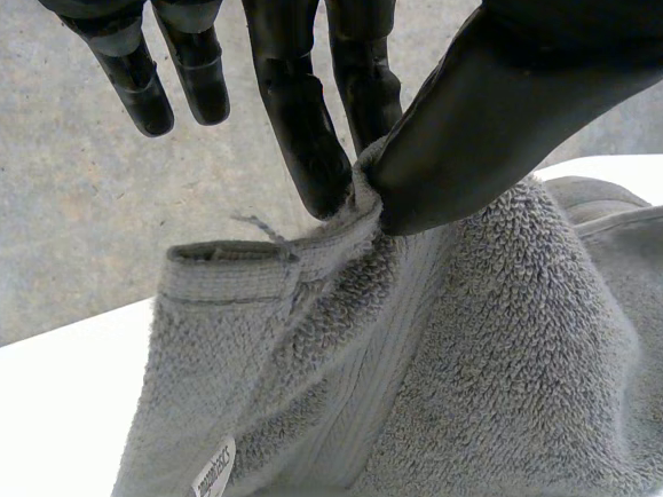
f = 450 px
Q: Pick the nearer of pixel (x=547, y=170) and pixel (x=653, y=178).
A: pixel (x=653, y=178)
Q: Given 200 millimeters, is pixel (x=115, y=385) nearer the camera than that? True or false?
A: false
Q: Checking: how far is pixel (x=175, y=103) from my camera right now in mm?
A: 640
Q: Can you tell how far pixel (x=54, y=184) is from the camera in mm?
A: 601
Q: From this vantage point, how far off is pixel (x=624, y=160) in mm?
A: 873
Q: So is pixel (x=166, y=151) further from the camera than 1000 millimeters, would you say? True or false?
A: false
